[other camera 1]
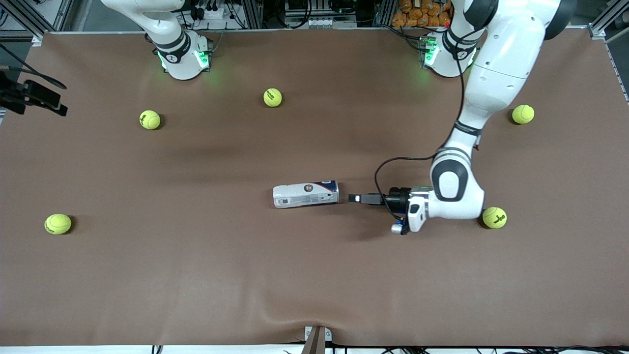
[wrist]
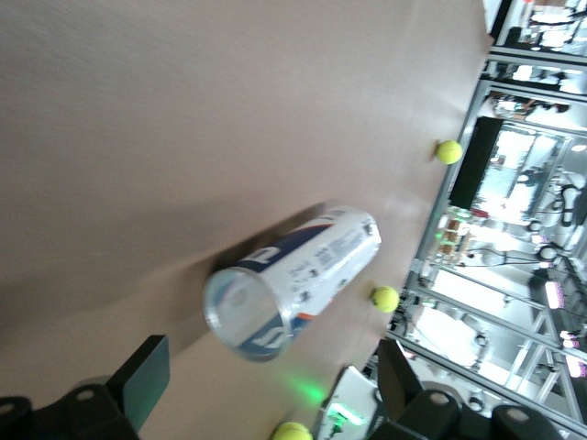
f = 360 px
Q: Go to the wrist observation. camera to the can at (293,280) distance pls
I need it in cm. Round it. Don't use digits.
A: twenty-six centimetres
